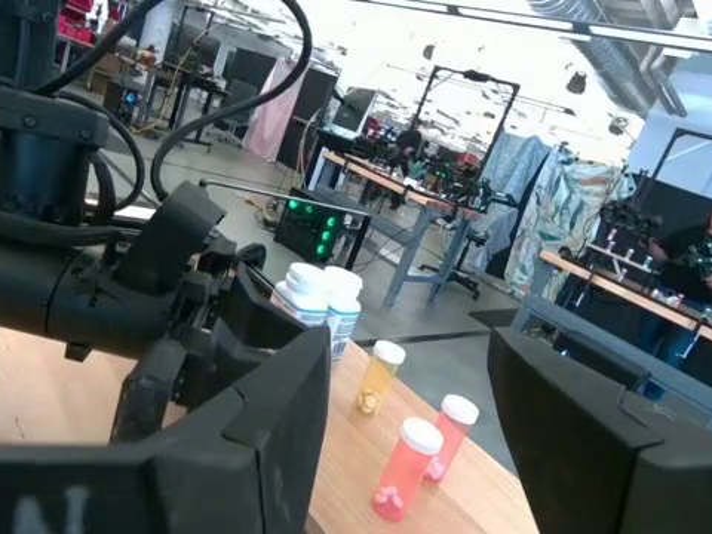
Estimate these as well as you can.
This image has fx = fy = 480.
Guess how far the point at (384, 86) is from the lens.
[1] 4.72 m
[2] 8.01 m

[1] 4.72 m

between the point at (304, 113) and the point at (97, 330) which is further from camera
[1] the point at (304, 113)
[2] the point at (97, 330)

[1] the point at (304, 113)

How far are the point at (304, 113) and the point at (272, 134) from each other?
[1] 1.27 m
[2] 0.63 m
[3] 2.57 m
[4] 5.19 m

[2] 0.63 m

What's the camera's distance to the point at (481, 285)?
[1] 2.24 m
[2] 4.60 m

[2] 4.60 m

